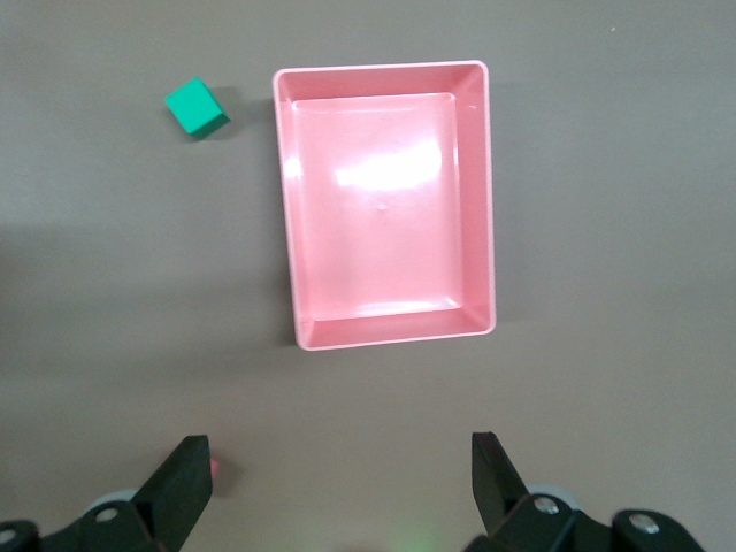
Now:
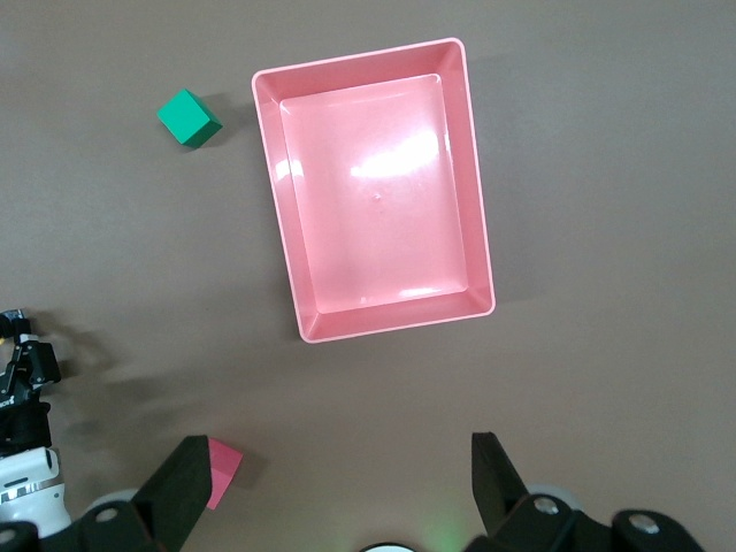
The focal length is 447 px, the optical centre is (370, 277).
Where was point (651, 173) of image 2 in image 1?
[640, 208]
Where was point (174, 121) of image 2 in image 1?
[183, 109]
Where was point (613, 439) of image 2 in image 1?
[587, 461]
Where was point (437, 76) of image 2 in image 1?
[451, 95]
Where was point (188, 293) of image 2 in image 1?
[176, 290]
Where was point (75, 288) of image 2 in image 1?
[51, 275]
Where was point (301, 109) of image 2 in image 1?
[314, 112]
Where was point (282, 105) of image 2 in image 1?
[295, 105]
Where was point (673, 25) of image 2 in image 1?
[668, 74]
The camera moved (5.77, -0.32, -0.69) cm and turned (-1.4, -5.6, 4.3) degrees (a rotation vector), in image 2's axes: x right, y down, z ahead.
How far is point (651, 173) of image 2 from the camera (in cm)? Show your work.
Same point in image 1: (640, 208)
Lens distortion: small
With the camera's turn undone = (640, 208) rotated by (1.4, 5.6, -4.3) degrees = (698, 168)
Disparity in x = 698 − 651 = 47 px
Pixels from centre = 698 − 370 = 328 px
Depth = (focal length × move right − pixels from centre × move ahead) / disparity = (447 × 5.77 − 328 × (-0.69)) / 47 = (2579.19 − (-226.32)) / 47 = 2805.51 / 47 = 59.7 cm
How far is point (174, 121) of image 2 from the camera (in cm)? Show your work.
Same point in image 1: (183, 109)
Lens distortion: small
With the camera's turn undone = (183, 109) rotated by (1.4, 5.6, -4.3) degrees = (219, 115)
Disparity in x = 219 − 174 = 45 px
Pixels from centre = 219 − 370 = -151 px
Depth = (focal length × move right − pixels from centre × move ahead) / disparity = (447 × 5.77 − (-151) × (-0.69)) / 45 = (2579.19 − 104.19) / 45 = 2475 / 45 = 55.0 cm
